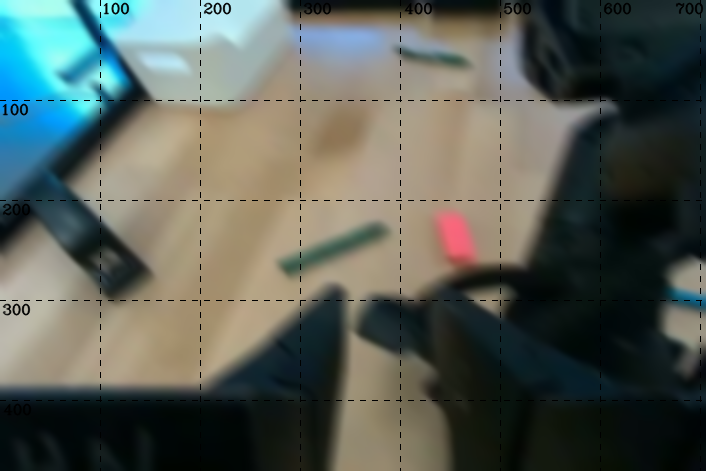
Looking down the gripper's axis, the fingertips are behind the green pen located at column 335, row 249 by 8 in.
